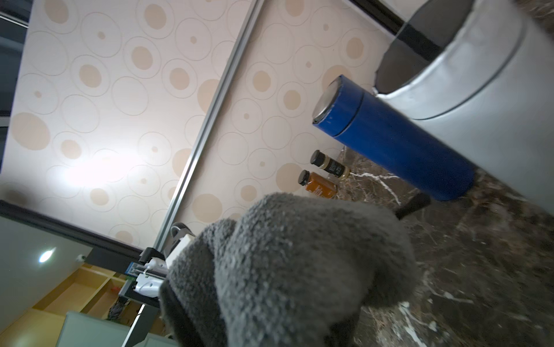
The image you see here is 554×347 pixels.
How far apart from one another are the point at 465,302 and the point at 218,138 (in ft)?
2.087

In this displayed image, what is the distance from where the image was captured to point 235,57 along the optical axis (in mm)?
570

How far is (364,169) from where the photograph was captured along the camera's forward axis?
48.0 centimetres

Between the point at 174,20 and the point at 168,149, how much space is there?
0.353 meters

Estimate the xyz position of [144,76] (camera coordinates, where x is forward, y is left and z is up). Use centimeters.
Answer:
(58.4, 39.6, 26.9)

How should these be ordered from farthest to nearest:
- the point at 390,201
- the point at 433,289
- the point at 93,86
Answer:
the point at 93,86, the point at 390,201, the point at 433,289

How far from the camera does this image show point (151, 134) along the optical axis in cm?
62.3

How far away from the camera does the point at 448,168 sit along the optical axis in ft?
0.811

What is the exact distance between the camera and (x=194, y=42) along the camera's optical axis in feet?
1.883

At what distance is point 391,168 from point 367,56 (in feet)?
1.706

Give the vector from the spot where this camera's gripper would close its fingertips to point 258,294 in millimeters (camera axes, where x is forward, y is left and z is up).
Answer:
(-42, 5, 19)

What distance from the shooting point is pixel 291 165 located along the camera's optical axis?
2.258ft

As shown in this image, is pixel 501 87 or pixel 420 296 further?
pixel 420 296

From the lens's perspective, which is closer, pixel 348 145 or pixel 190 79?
pixel 348 145

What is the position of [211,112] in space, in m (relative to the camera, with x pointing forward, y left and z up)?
(0.597, 0.198, 0.172)

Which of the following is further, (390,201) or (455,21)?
(390,201)

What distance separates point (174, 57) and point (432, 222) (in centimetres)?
72.3

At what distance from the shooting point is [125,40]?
557 millimetres

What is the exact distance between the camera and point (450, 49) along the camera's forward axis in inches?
3.51

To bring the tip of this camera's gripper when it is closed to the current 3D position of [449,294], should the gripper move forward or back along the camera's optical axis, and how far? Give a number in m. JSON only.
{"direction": "forward", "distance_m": 0.135}

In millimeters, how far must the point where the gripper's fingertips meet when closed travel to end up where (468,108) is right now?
132

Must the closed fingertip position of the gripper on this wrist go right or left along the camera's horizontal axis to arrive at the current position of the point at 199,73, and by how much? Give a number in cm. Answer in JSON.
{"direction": "left", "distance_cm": 23.5}

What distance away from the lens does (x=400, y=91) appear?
0.110 meters

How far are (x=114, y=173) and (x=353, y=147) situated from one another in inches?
29.52

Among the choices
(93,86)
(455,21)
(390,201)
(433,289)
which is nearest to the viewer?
(455,21)

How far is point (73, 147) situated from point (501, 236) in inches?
38.84

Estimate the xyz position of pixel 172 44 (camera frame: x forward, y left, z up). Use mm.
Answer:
(570, 306, 352)
